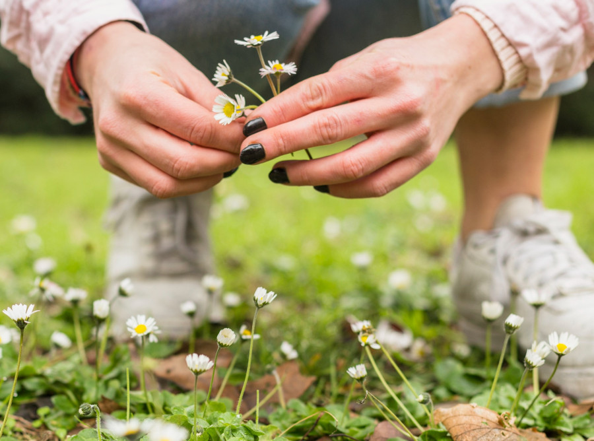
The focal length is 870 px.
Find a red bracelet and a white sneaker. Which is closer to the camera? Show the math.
Red bracelet: pixel (75, 82), depth ≈ 58.9 cm
White sneaker: pixel (160, 257), depth ≈ 73.9 cm
Compare the depths: 58.9 < 73.9
Answer: red bracelet
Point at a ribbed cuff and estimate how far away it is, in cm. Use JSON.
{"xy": [500, 49], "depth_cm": 55.1}
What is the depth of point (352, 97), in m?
0.506
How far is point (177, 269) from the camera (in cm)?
73.9
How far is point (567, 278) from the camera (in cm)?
61.7
